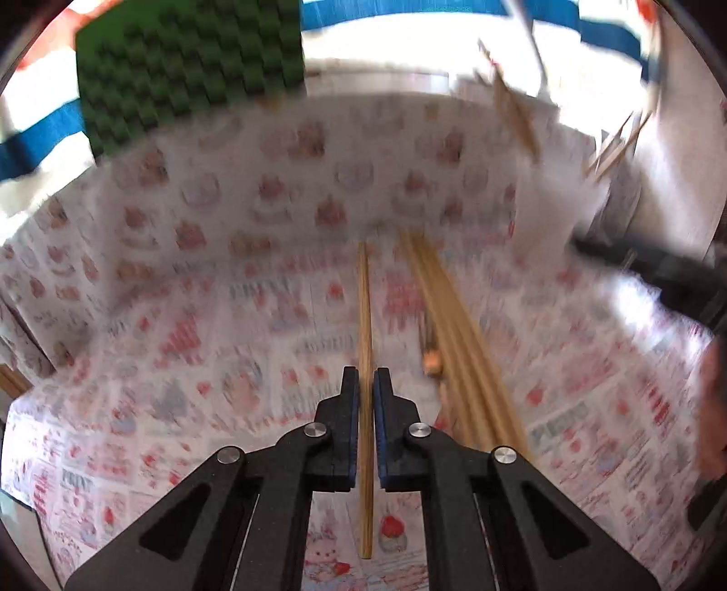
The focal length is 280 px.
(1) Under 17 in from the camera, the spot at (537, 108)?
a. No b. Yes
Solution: b
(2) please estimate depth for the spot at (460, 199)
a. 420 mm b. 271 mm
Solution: b
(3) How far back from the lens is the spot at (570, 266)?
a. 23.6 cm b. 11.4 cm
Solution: a
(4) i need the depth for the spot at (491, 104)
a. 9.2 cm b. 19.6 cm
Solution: b
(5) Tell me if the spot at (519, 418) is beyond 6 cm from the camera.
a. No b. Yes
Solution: b
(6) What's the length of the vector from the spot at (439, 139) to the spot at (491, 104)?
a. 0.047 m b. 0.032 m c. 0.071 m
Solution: c
